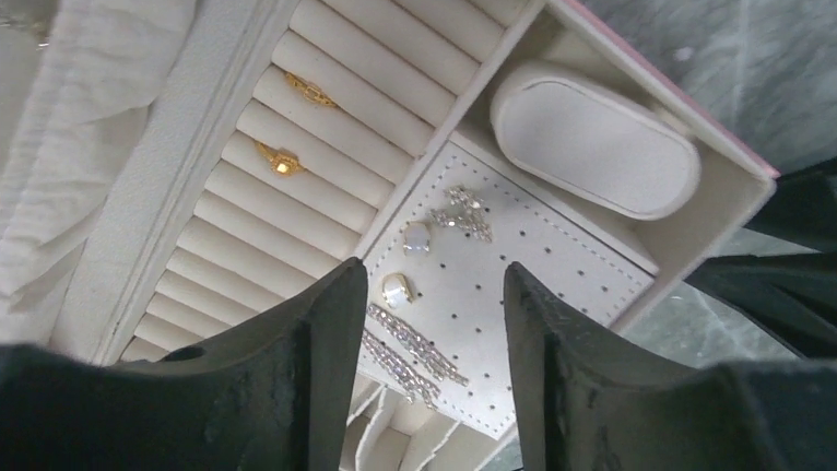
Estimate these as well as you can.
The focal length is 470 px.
How far left or right of the fingertips is the oval white cushion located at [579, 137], in inches? Roughly is fine.
Right: 2in
